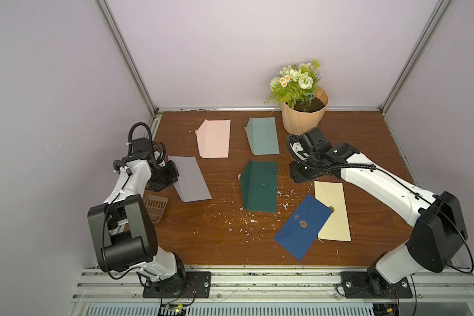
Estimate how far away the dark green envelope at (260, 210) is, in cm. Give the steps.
True span ≈ 12.7 cm
Endpoints: (243, 208), (277, 212)
Span in the image = √((277 - 243)² + (212 - 208)²) = 34 px
Focal length ≈ 240 px
Depth = focal length × true span / span in the image = 240 × 12.7 / 34 = 89.6 cm
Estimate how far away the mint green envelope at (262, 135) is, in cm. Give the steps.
True span ≈ 13.8 cm
Endpoints: (248, 135), (277, 135)
Span in the image = 277 - 248 = 29 px
Depth = focal length × true span / span in the image = 240 × 13.8 / 29 = 114.2 cm
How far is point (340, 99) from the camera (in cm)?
121.9
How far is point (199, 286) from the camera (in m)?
0.748
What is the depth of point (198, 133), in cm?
110.3
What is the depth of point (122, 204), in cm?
47.7
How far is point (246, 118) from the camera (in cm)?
118.8
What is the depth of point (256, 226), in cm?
86.7
